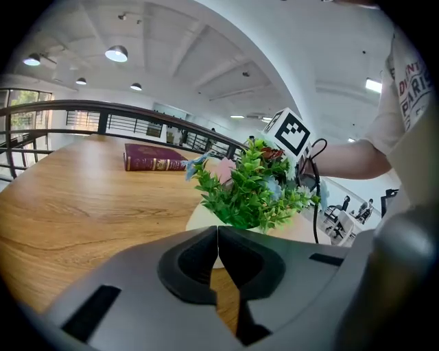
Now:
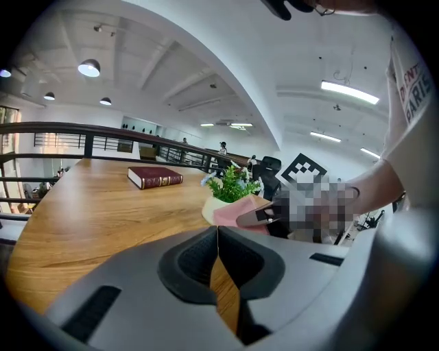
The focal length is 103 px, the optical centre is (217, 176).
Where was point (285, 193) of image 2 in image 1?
moved
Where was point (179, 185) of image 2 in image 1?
[183, 172]
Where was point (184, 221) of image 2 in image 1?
[151, 234]
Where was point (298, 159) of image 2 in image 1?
moved
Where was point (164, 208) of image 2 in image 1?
[137, 202]
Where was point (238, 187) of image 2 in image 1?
[264, 195]
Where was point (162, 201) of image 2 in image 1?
[141, 192]
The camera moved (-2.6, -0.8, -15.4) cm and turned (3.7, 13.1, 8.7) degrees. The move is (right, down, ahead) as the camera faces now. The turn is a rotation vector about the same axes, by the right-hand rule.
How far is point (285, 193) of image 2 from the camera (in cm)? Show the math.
Match in image 1: it moved, so can't triangulate
Depth ≈ 13.8 cm
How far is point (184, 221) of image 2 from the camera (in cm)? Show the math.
Match in image 1: (151, 234)
Lens distortion: too large to triangulate
Depth ≈ 25.3 cm
